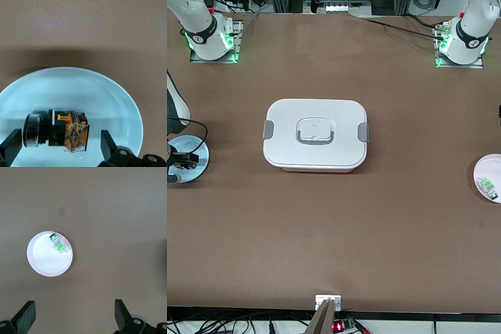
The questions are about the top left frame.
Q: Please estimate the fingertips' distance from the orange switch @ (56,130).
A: 28 millimeters
